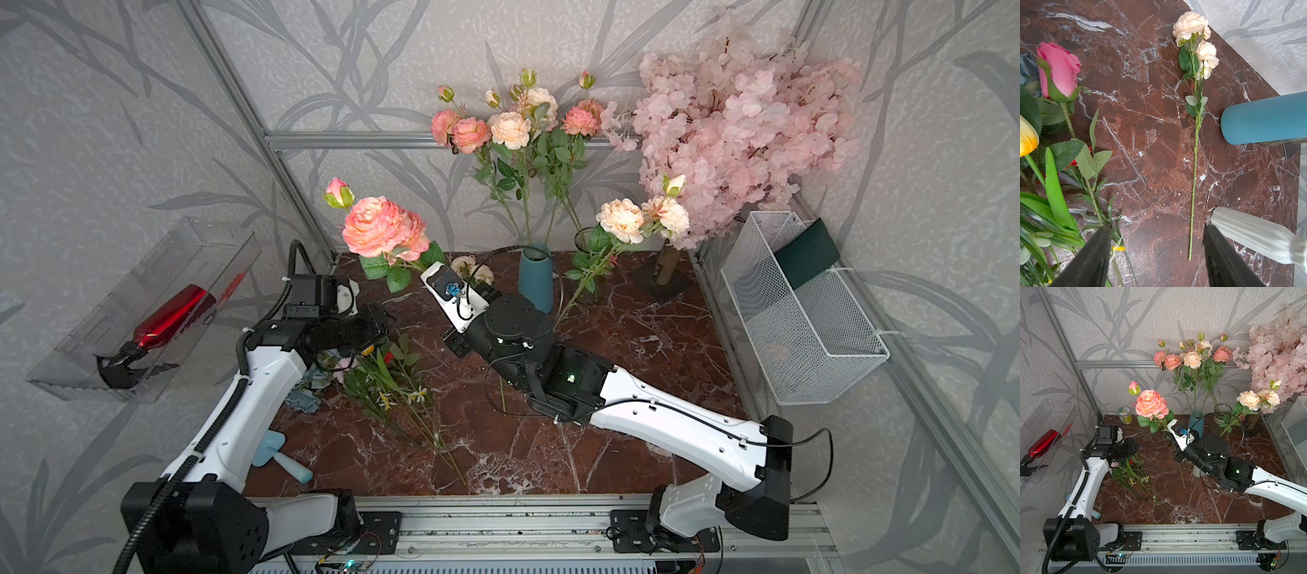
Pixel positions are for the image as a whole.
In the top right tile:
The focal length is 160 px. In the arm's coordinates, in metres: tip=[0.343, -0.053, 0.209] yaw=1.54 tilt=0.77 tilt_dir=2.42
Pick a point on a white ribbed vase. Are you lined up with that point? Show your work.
White ribbed vase: pixel (1262, 238)
Spot straight below the gripper: (1093, 187)
Error right in the image ≈ 0.274 m
Error up in the image ≈ -0.094 m
Image right, in the arm's axes = (cos(yaw), sin(yaw)) = (cos(1.54), sin(1.54)) = (0.031, 1.000)
Image up, in the arm's axes = (-sin(yaw), cos(yaw)) = (-1.000, 0.031)
Move = error right * image right + error up * image up = 0.274 * (0.031, 1.000) + (-0.094) * (-1.000, 0.031) = (0.102, 0.271) m
Target = tip + move = (0.343, -0.053) + (0.102, 0.271) = (0.445, 0.218) m
Distance to move = sqrt(0.102^2 + 0.271^2) = 0.290 m
Lined up (within 0.02 m)? 0.290 >= 0.02, so no
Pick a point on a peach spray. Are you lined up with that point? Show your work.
Peach spray: pixel (1196, 149)
Spot straight below the gripper: (1093, 187)
Error right in the image ≈ 0.219 m
Error up in the image ≈ 0.064 m
Image right, in the arm's axes = (cos(yaw), sin(yaw)) = (cos(1.54), sin(1.54)) = (0.031, 1.000)
Image up, in the arm's axes = (-sin(yaw), cos(yaw)) = (-1.000, 0.031)
Move = error right * image right + error up * image up = 0.219 * (0.031, 1.000) + 0.064 * (-1.000, 0.031) = (-0.057, 0.221) m
Target = tip + move = (0.343, -0.053) + (-0.057, 0.221) = (0.286, 0.168) m
Distance to move = sqrt((-0.057)^2 + 0.221^2) = 0.228 m
Lined up (within 0.02 m)? 0.228 >= 0.02, so no
